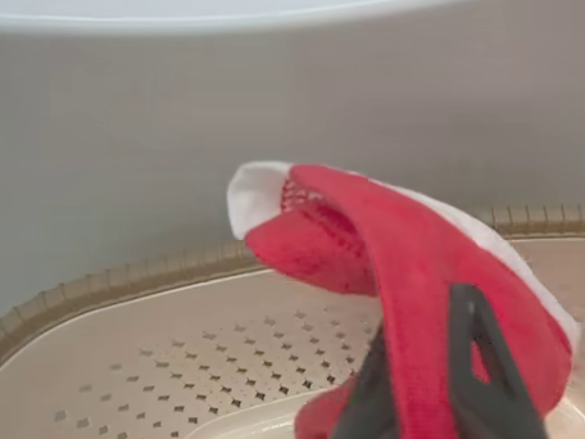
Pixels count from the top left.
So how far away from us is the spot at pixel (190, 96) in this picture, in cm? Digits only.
20.3
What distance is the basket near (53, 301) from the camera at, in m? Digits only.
0.238
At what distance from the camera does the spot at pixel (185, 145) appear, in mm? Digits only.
228
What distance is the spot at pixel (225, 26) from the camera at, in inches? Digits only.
6.9
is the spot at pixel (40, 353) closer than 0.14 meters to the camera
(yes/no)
no
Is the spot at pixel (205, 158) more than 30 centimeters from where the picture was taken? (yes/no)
no
